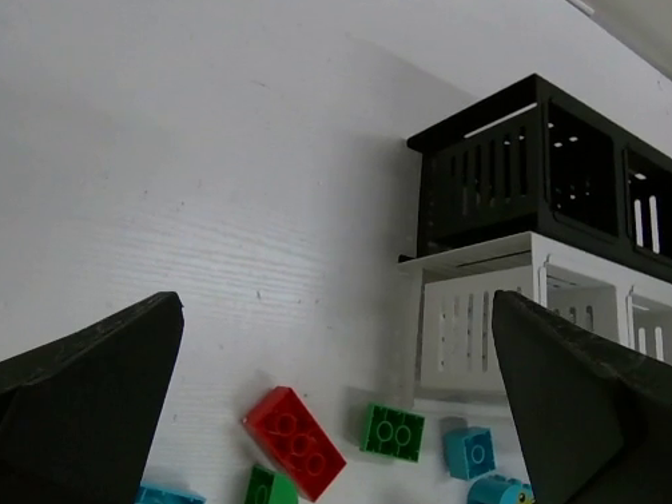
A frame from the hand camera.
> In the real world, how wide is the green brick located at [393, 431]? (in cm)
To fit around the green brick located at [393, 431], the fingers should spread 3.1 cm.
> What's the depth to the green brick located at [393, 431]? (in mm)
Relative to the camera, the green brick located at [393, 431] sits at a depth of 357 mm.
